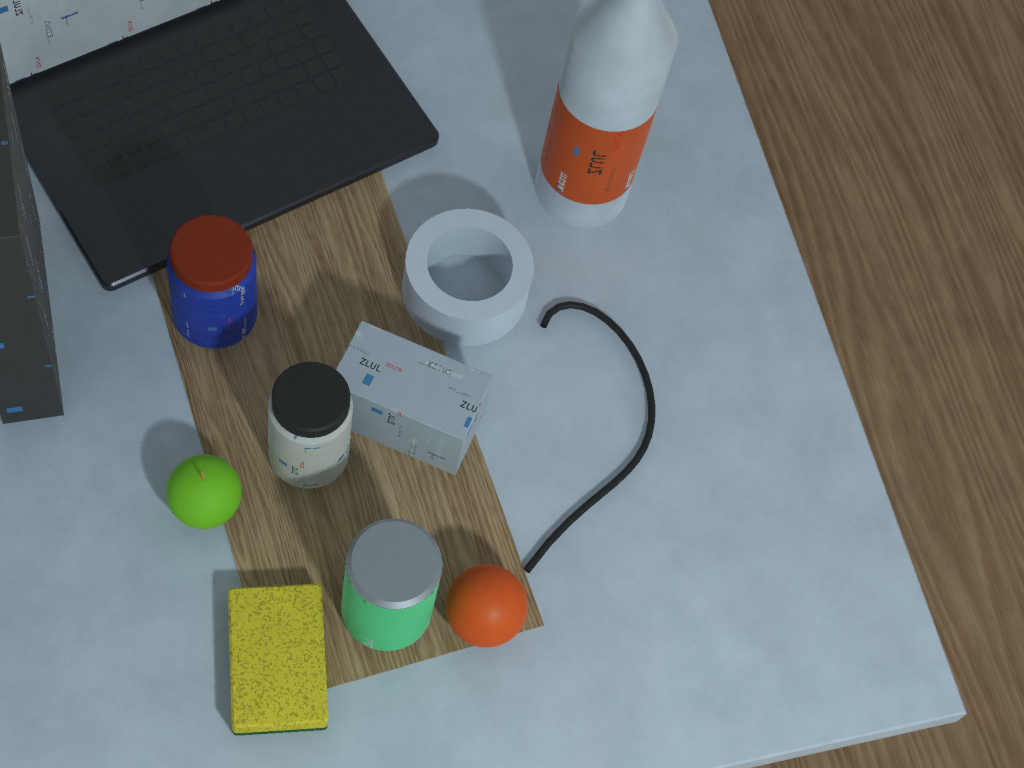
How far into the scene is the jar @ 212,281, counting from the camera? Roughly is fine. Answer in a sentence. The camera is separated from the jar @ 212,281 by 1.4 m.
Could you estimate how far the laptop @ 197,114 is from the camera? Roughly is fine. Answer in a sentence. The laptop @ 197,114 has a depth from the camera of 1.6 m.
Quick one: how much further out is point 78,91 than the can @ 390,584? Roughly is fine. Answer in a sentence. Relative to the camera, point 78,91 is deeper than the can @ 390,584 by 0.3 m.
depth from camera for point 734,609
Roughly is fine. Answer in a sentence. By my estimate, point 734,609 is 1.5 m from the camera.
